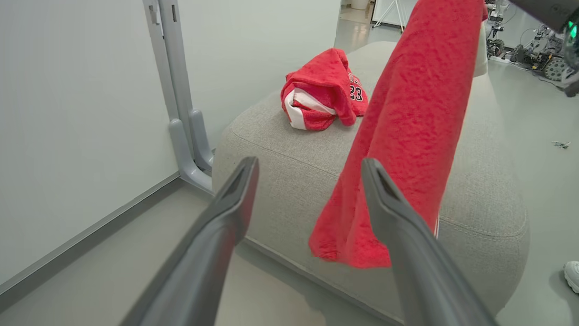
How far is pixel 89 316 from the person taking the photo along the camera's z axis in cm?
52.8

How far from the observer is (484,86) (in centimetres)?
77.6

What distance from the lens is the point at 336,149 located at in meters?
0.441

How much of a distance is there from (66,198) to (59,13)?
364 mm

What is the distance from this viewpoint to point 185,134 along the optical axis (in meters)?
0.759

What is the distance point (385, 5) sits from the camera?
3.475 m

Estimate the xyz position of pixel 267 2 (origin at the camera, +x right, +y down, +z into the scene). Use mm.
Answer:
(-71, -541, 870)

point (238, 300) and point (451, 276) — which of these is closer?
point (451, 276)

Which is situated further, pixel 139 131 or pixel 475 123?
pixel 139 131

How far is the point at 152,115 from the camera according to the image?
2.188 feet

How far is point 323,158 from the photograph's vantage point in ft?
1.419

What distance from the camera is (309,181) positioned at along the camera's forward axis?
0.428 m

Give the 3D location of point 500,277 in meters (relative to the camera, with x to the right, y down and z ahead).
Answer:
(0.296, 0.161, 0.327)

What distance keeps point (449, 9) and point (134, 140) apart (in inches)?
27.12

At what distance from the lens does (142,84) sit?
0.618 m

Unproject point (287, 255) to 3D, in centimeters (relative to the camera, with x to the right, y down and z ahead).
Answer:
(-0.2, 19.0, 52.4)

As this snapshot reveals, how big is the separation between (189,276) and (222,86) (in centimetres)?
84.3

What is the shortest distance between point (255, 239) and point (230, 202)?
0.504 meters

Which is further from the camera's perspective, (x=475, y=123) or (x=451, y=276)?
(x=475, y=123)

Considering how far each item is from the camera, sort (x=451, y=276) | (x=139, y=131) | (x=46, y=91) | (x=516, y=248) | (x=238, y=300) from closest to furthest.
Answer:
(x=451, y=276), (x=516, y=248), (x=46, y=91), (x=238, y=300), (x=139, y=131)

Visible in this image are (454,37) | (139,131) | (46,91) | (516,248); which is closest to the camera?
(454,37)

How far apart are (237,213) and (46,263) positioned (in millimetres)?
740

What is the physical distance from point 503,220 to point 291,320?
0.451 m
